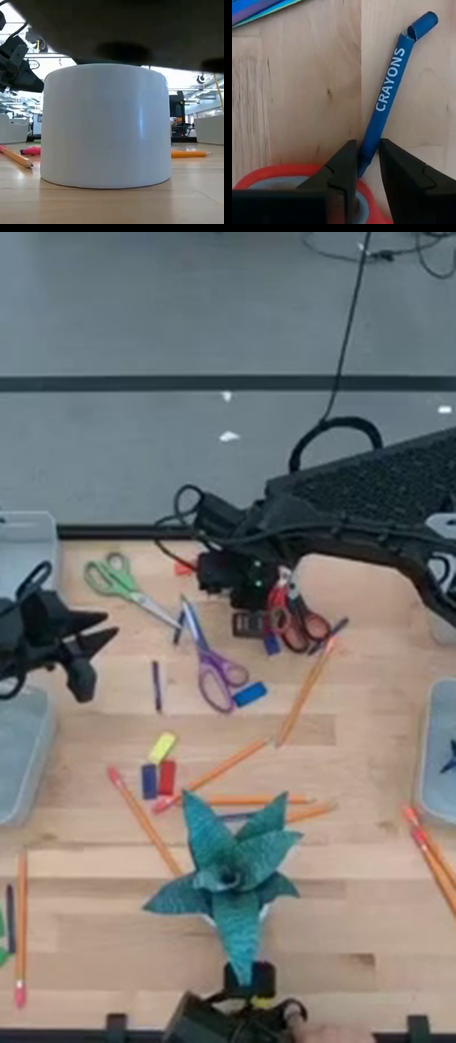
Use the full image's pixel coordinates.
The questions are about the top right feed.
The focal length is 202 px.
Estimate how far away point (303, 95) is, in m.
0.09
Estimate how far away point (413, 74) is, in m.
0.09
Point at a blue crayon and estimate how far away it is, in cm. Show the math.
Location: (387, 87)
Edge pixels: (359, 153), (425, 13)
Apparent span = √((425 - 359)² + (153 - 13)²) = 155 px
True span ≈ 6.6 cm
Distance = focal length · true span / apparent span = 202 · 6.6 / 155 = 8.6 cm
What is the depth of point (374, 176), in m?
0.10
